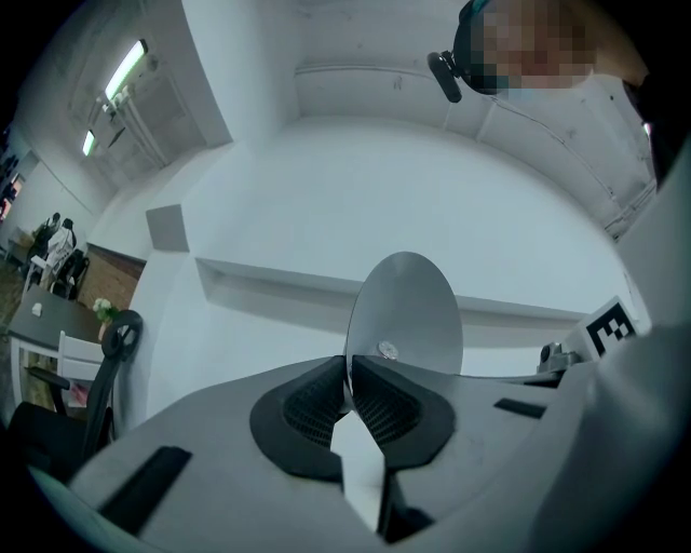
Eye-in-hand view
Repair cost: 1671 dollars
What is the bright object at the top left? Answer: It is a long ceiling light.
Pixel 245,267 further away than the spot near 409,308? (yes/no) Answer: yes
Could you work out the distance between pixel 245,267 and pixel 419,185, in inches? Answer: Somewhere around 32.4 inches.
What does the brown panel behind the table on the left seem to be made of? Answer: Possibly wood
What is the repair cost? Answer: The repair cost is 1671 dollars.
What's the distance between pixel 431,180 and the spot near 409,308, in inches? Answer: Roughly 32.4 inches in a straight line.
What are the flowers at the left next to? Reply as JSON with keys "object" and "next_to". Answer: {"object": "flowers", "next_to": "black office chair"}
